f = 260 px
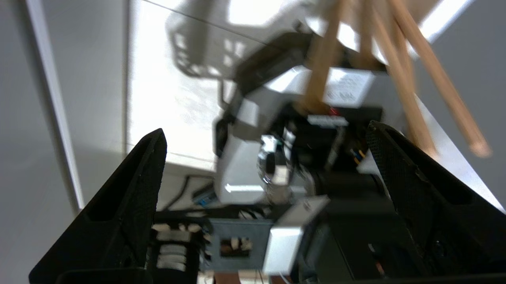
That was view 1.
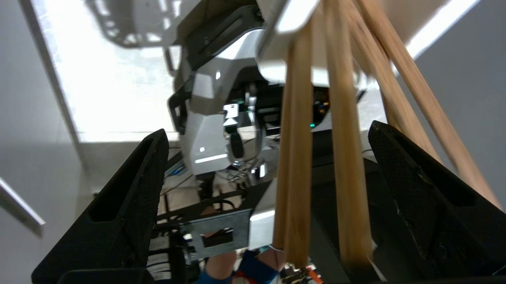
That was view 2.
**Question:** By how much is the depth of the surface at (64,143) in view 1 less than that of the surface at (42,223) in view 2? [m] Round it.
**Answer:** 0.11 m.

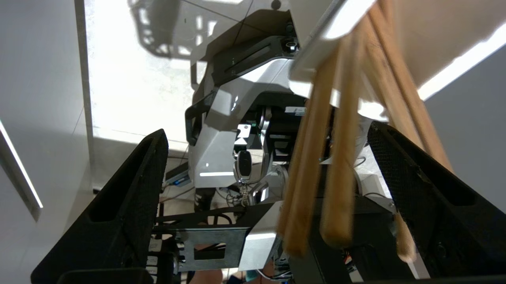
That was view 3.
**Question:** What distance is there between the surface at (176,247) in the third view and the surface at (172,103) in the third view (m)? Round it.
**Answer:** Roughly 0.60 m.

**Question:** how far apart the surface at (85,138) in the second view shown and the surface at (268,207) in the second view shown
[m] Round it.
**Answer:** Roughly 0.86 m.

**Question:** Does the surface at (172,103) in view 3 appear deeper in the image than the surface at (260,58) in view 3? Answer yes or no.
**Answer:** Yes.

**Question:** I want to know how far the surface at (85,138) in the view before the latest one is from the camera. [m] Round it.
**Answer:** Roughly 0.96 m.

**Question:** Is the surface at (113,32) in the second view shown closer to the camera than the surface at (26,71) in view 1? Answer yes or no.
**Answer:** No.

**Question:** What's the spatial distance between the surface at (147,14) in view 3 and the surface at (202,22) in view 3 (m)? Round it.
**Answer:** Roughly 0.14 m.

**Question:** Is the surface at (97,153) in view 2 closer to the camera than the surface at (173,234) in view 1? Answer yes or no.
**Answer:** No.

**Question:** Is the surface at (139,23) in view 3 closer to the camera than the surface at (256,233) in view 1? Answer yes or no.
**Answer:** No.

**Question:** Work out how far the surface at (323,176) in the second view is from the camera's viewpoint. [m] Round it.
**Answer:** Roughly 0.45 m.

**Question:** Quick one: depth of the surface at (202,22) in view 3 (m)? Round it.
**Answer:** Roughly 0.67 m.

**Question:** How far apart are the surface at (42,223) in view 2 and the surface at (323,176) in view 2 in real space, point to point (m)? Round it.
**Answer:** Roughly 0.59 m.

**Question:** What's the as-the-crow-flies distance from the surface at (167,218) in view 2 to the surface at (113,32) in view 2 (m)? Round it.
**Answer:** Roughly 0.52 m.

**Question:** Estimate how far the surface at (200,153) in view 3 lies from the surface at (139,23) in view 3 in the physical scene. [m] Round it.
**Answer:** Roughly 0.38 m.

